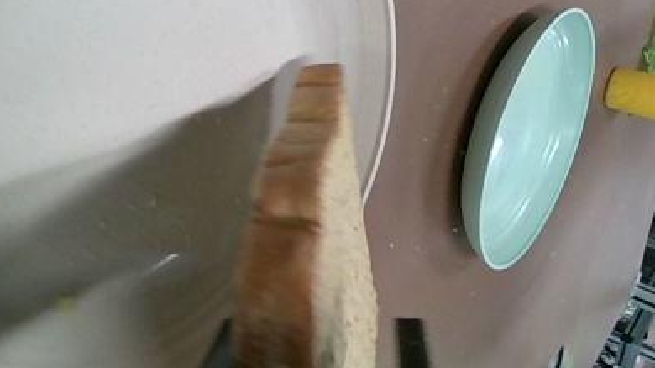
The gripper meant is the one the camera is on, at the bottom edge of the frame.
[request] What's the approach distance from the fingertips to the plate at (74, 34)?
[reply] Approximately 1.9 centimetres.
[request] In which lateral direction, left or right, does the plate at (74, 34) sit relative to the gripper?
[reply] Left.
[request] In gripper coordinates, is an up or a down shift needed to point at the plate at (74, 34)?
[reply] Up.
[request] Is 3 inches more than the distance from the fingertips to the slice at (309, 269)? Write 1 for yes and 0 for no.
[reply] 1
